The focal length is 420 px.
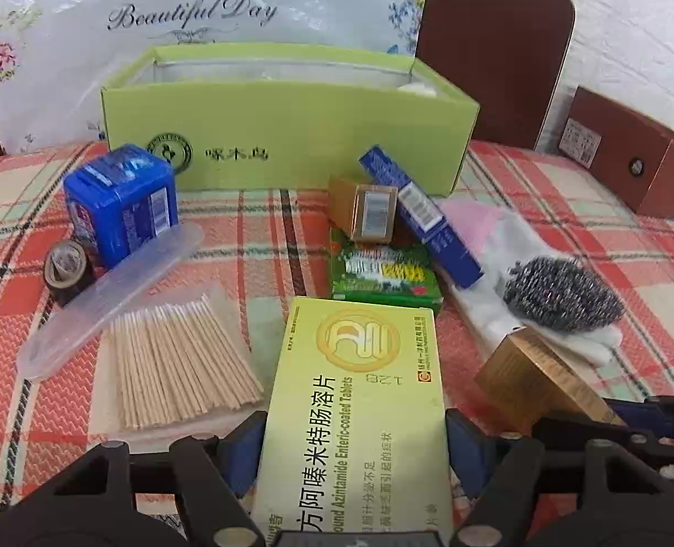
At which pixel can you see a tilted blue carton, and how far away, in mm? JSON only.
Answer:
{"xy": [424, 218], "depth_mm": 218}

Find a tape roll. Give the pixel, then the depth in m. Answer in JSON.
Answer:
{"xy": [66, 270], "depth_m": 0.202}

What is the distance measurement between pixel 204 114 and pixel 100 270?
0.407ft

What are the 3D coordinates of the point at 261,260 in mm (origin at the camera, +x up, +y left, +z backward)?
(8, 46, -250)

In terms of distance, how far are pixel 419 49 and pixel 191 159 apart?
288 mm

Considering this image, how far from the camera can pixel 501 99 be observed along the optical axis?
46.5 centimetres

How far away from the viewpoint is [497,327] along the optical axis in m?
0.217

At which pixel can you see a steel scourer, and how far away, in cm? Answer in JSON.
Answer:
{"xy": [563, 294], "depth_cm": 22.0}

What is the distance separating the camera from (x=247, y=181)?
0.999 feet

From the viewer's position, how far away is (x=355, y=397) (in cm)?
14.3

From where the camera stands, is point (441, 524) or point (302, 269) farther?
point (302, 269)

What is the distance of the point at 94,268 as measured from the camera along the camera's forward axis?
0.230 metres

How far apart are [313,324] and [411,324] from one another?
41 millimetres

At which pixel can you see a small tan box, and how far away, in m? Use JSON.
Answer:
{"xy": [371, 207], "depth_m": 0.224}

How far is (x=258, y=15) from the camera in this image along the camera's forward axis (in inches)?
13.90

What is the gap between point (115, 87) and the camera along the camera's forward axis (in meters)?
0.250

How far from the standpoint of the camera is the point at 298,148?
0.962 feet

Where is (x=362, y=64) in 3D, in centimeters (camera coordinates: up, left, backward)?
(22.1, -2.5, -39.7)

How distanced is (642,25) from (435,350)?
2.167 ft

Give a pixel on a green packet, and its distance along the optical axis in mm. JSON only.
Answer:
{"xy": [385, 274], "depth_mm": 226}

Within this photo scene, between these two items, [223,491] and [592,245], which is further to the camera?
[592,245]

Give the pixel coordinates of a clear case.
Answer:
[112,302]

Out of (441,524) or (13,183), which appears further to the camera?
(13,183)
